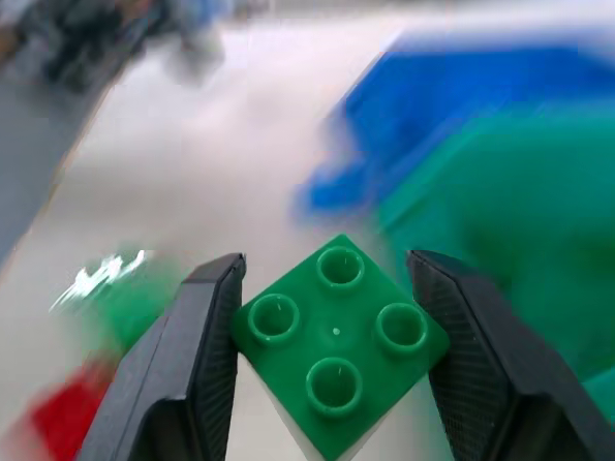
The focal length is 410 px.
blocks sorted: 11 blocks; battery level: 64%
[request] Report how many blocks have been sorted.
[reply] 11 blocks
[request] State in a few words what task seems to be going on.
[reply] picking up or placing a toy block
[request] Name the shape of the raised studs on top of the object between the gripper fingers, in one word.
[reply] round
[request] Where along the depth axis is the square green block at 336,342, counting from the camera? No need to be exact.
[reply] 3 inches.
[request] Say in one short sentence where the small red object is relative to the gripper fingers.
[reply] The red object is next to the left gripper finger.
